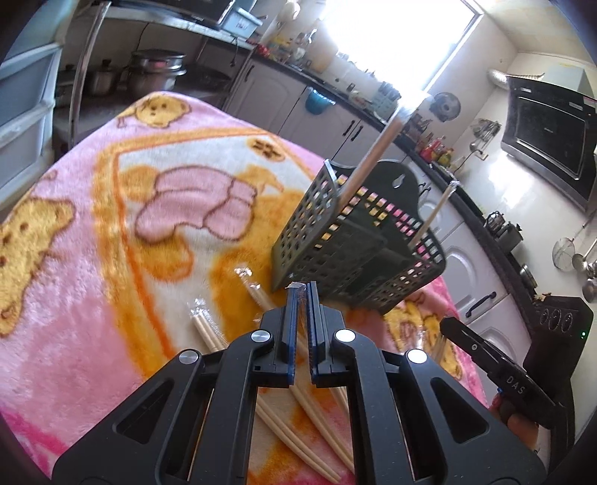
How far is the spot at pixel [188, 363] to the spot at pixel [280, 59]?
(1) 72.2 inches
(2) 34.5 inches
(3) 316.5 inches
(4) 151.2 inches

1

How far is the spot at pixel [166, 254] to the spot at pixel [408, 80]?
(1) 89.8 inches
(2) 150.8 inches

1

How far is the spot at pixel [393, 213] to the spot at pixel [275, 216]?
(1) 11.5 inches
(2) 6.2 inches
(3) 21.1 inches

2

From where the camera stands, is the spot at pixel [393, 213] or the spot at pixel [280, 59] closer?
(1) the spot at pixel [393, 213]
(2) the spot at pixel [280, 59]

1

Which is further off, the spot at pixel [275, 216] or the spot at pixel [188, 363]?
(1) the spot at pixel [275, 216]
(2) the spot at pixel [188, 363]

1

